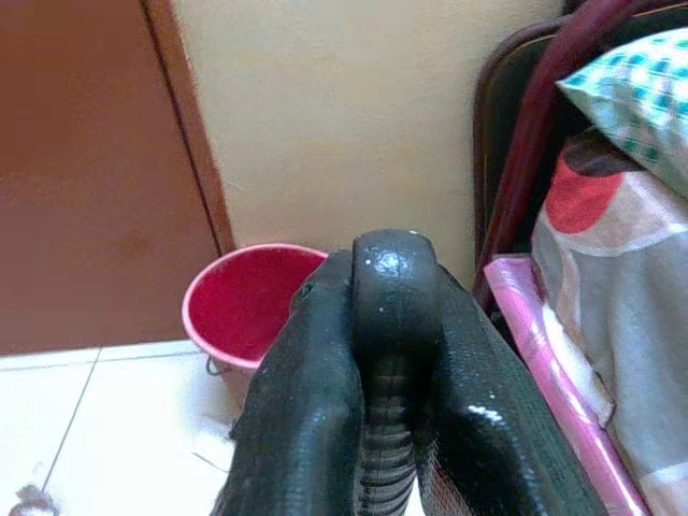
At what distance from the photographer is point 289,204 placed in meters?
0.777

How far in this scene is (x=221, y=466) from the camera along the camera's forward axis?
78.5 cm

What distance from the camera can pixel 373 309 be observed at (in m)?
0.064

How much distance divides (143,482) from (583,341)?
0.756 metres

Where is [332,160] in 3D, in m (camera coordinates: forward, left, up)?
(0.721, 0.025, 0.154)

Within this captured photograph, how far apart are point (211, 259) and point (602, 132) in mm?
674

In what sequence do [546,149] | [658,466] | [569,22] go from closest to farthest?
[658,466] < [569,22] < [546,149]

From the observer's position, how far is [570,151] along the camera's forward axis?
528mm

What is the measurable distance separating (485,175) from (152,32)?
52.2cm

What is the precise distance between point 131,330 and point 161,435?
0.827 ft

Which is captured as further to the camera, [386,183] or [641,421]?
[386,183]

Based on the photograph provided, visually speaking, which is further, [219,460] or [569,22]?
[219,460]

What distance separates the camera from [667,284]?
401 millimetres

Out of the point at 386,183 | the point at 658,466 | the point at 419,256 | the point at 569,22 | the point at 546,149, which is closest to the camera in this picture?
the point at 419,256

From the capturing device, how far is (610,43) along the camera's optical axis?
0.493m

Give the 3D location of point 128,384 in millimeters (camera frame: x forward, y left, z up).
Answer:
(912, 461, -274)

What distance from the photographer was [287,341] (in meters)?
0.065

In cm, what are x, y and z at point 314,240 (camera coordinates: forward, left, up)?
(83.1, 6.4, 2.6)

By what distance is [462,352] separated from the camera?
62mm

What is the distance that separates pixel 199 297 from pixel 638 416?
0.639 metres

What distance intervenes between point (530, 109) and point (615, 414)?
14.47 inches

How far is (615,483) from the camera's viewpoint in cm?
44.9

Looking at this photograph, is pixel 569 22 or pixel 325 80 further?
pixel 325 80
